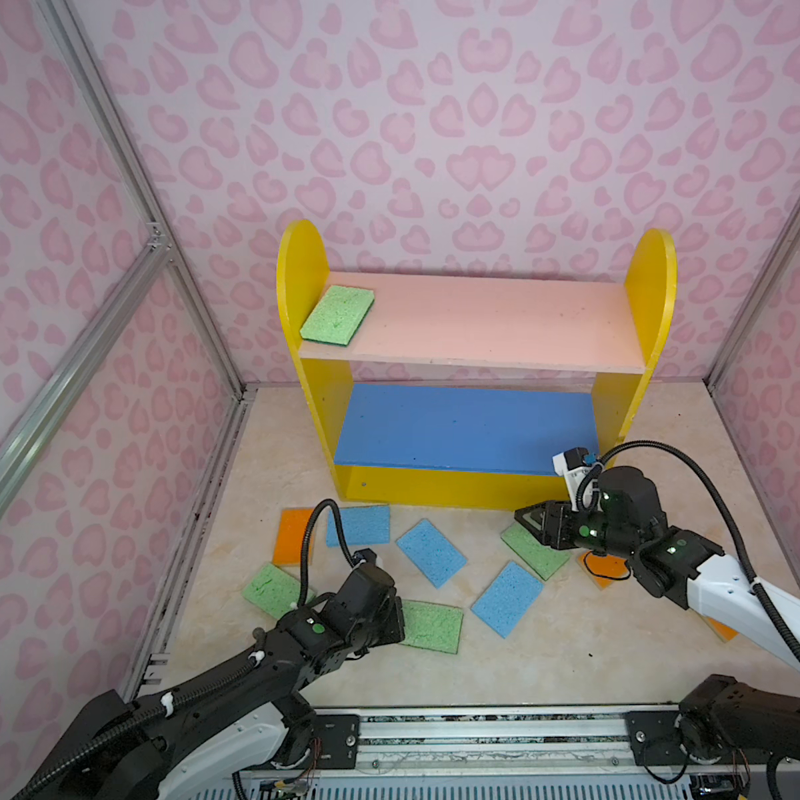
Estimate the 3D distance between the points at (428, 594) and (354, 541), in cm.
17.4
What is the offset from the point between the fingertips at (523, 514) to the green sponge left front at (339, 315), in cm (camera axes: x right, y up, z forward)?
-28.0, 30.3, -7.4
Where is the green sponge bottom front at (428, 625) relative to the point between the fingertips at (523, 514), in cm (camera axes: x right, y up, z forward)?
-15.5, -19.6, 4.2
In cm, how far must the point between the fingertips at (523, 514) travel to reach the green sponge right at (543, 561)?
16.5
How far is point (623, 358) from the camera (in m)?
0.701
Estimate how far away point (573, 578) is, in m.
0.913
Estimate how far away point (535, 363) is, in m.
0.695
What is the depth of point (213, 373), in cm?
118.3
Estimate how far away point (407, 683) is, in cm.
80.8
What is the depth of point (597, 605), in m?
0.885
